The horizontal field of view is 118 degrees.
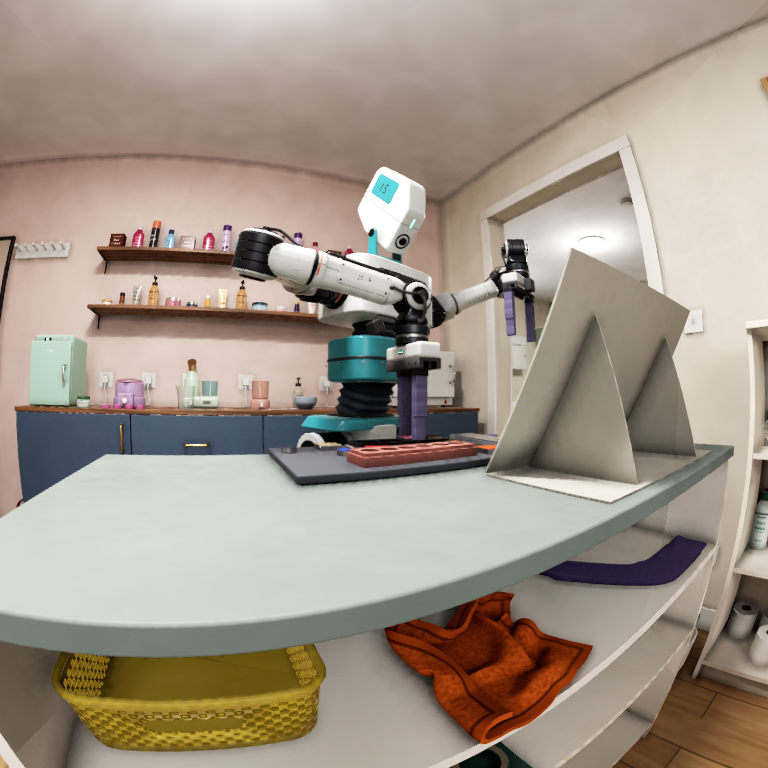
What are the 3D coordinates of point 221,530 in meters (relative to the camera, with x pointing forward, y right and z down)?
(0.257, -0.126, 0.114)

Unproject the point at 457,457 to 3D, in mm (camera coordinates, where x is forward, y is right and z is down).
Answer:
(542, 109, 109)

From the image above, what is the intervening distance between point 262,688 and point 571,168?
2163mm

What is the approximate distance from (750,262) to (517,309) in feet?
14.47

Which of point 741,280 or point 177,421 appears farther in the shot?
point 177,421

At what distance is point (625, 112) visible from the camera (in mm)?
1173

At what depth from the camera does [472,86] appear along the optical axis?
1377mm

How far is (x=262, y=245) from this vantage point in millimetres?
567

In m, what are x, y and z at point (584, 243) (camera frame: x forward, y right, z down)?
(3.020, 1.897, -1.329)

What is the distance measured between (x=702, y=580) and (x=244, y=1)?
2267 millimetres

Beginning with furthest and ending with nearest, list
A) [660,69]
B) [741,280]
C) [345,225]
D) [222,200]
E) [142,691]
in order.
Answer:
[345,225], [222,200], [660,69], [741,280], [142,691]

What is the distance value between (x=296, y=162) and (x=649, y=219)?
2.03m

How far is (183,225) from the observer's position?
1.85 meters

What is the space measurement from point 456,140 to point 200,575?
2327 mm

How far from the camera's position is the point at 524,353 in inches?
194.68

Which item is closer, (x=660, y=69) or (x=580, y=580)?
(x=580, y=580)

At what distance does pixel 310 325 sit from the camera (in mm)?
2189

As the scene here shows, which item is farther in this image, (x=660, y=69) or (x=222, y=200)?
(x=222, y=200)

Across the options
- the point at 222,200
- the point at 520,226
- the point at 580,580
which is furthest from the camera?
the point at 520,226

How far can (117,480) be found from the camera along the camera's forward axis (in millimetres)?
364

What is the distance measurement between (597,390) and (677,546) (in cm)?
49.0

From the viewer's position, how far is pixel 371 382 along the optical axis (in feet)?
3.42

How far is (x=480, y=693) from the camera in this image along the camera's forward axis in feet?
0.91
